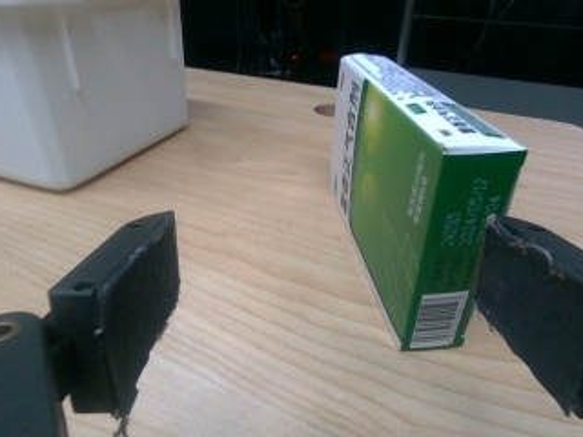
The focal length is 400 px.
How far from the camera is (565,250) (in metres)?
0.08

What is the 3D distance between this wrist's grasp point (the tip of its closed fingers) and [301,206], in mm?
155

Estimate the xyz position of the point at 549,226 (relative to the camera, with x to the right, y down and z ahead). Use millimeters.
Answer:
(165, 5, 254)

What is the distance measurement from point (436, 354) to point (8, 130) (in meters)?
0.28

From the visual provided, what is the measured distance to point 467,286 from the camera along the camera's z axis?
150 millimetres

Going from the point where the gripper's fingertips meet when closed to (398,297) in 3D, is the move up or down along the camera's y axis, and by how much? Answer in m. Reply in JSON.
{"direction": "down", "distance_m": 0.027}

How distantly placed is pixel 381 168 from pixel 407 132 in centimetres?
2.9

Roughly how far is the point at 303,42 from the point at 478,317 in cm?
168.0

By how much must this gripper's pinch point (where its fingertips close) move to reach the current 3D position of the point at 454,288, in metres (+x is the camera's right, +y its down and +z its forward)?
(0.054, 0.020, 0.038)

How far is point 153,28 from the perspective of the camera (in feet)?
0.98

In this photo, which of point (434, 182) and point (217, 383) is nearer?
point (434, 182)

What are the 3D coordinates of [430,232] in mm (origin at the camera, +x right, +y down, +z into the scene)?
(48, 5, 136)

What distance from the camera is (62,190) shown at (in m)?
0.27

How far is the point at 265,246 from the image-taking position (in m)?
0.23

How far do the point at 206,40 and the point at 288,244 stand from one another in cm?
165.3

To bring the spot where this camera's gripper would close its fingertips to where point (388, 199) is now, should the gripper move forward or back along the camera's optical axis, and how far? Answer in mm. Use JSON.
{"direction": "forward", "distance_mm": 56}

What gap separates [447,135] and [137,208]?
0.20 m

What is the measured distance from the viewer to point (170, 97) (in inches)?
13.37

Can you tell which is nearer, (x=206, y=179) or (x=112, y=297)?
(x=112, y=297)

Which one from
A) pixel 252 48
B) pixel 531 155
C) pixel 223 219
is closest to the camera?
pixel 223 219

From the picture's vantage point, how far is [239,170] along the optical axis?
0.31m

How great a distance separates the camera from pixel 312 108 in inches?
17.58

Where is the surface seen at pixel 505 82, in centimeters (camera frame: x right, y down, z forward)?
(80.3, -51.0, 148.5)

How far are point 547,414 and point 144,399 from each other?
15.1 centimetres

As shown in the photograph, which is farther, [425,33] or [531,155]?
[425,33]

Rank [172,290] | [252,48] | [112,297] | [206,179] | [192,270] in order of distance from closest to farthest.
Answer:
[112,297] < [172,290] < [192,270] < [206,179] < [252,48]

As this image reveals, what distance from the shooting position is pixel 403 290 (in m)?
0.16
